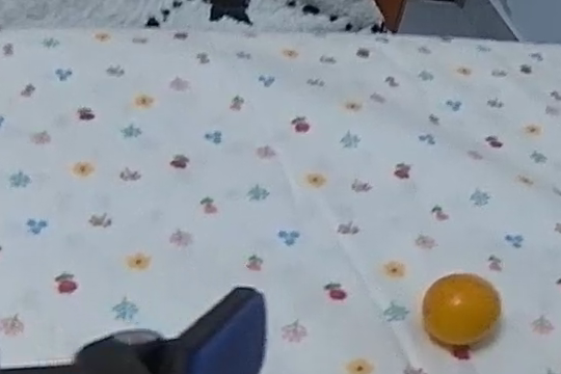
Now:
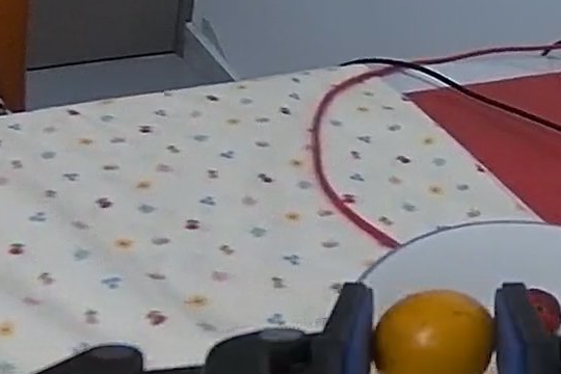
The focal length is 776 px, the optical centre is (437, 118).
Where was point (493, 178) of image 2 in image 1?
out of view
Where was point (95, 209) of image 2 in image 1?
out of view
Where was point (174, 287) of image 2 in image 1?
out of view
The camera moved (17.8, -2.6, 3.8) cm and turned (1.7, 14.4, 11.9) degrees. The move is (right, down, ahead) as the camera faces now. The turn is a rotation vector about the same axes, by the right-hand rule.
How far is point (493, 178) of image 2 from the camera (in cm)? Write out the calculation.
Same point in image 1: out of view, so can't triangulate
Depth by eye: about 46.2 cm
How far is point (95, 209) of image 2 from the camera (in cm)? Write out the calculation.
Same point in image 1: out of view, so can't triangulate
Depth by eye: about 35.2 cm
